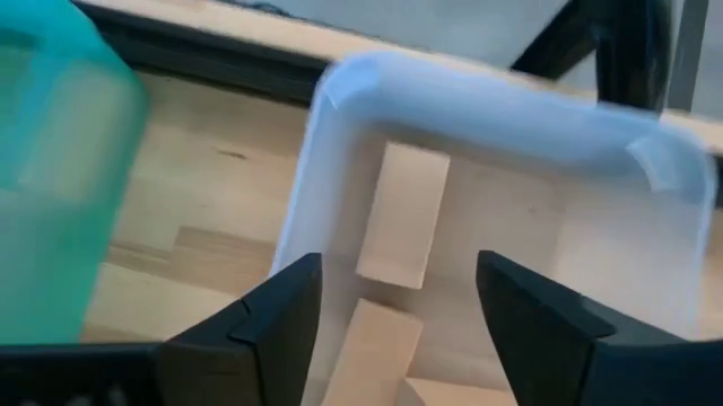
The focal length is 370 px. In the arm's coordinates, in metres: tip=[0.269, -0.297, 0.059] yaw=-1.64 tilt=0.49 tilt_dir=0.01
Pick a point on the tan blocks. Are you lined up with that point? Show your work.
Tan blocks: at (402, 214)
Spot straight below the gripper: (397, 261)
Offset right in the picture ≈ 0.003 m
Offset up in the picture ≈ 0.020 m
Picture right, in the arm's axes = (cos(yaw), sin(yaw)) = (cos(-1.64), sin(-1.64)) = (-0.069, -0.998)
Picture up, in the arm's axes = (-sin(yaw), cos(yaw)) = (0.998, -0.069)
Move = offset right × picture right + offset up × picture up = 0.003 × (-0.069, -0.998) + 0.020 × (0.998, -0.069) = (0.020, -0.004) m
New position = tip + move = (0.269, -0.297) + (0.020, -0.004) = (0.289, -0.301) m
Length of the move = √(0.020² + (-0.004)²) = 0.02040 m
Lined up (within 0.02 m)? 0.02040 ≥ 0.02, so no
